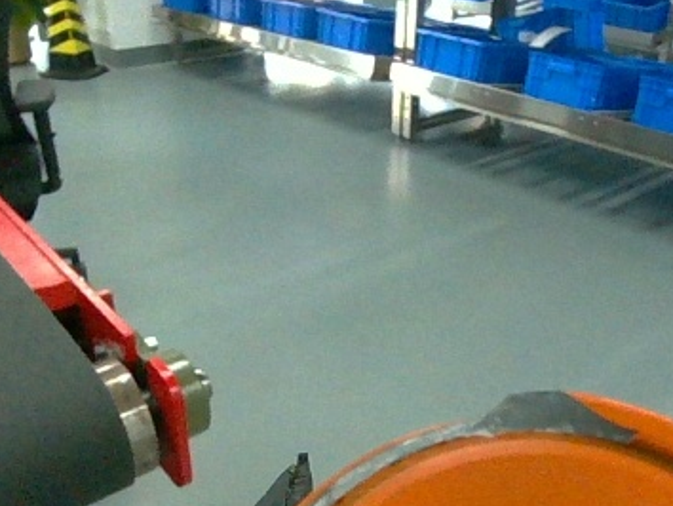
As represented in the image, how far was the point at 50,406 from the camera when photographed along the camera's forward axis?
47.7 cm

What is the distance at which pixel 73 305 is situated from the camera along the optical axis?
61.0cm

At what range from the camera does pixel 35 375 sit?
49.3 centimetres

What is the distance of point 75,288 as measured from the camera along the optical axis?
60.2 centimetres

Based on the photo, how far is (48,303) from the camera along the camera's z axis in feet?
1.956

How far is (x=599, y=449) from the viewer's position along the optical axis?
7.9 centimetres

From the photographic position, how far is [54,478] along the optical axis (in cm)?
46.3

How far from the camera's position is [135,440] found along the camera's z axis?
19.47 inches

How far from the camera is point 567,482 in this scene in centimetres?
7.9
